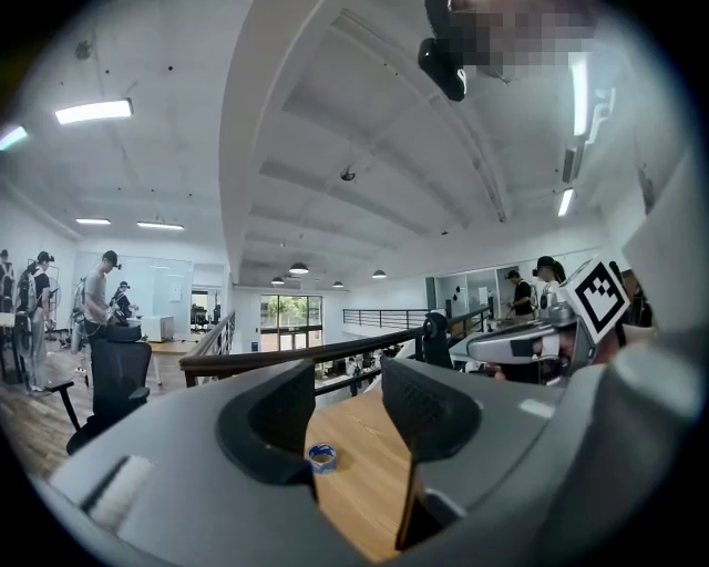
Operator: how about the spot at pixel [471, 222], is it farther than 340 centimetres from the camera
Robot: yep
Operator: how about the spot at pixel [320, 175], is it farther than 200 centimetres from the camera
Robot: yep
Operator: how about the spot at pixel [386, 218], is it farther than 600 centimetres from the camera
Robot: nope
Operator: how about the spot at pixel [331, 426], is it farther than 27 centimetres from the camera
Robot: yep
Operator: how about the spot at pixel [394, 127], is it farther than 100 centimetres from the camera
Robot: yep
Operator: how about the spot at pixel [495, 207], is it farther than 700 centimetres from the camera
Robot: nope
